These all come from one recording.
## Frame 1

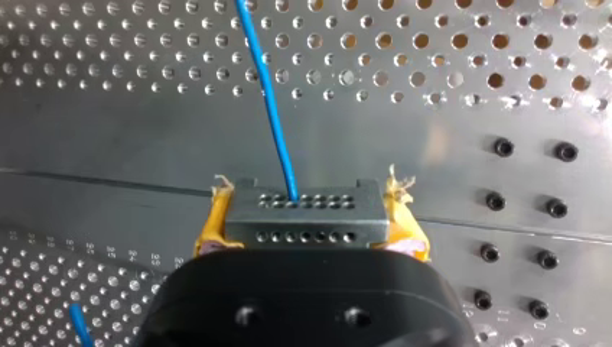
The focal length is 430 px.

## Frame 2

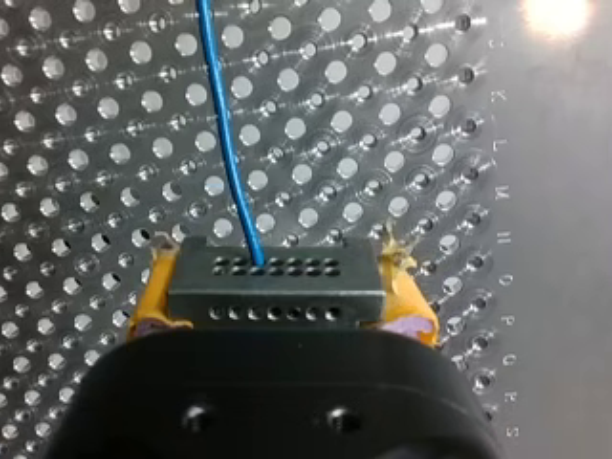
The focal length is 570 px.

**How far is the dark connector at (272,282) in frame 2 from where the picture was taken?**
approx. 11.8 centimetres

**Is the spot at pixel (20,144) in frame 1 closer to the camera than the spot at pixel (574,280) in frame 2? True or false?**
false

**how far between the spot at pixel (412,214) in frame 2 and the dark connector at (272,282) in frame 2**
approx. 14.8 centimetres

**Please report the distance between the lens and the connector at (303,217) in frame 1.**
approx. 11.5 centimetres

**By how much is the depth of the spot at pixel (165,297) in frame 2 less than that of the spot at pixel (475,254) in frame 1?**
13.4 centimetres

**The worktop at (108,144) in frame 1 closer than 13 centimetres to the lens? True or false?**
false

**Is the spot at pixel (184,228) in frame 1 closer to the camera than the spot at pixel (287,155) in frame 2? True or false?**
false

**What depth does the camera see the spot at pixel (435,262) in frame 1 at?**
approx. 26.3 centimetres

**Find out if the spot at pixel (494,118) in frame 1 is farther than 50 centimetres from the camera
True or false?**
false

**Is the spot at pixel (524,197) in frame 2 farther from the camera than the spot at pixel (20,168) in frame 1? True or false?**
false

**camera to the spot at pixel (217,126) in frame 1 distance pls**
approx. 28.6 centimetres

